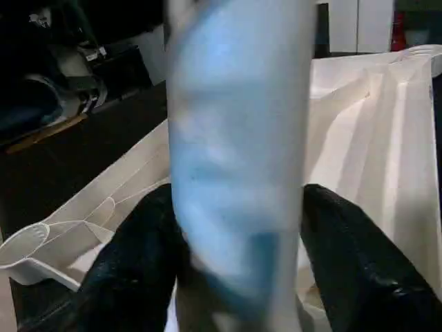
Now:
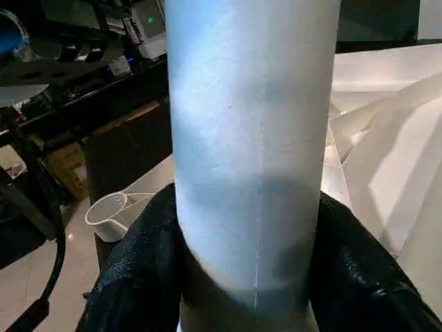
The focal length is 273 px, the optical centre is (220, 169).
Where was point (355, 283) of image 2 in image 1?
on the gripper
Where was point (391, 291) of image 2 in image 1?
on the gripper
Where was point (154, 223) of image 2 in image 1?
on the gripper
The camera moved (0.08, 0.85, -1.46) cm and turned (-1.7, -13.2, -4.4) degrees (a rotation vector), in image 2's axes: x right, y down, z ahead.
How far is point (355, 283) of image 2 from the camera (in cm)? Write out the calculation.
In image 1: it moves with the camera, so can't triangulate
Depth ≈ 6.4 cm
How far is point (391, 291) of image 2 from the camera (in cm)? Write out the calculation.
In image 1: it moves with the camera, so can't triangulate
Depth ≈ 5.8 cm
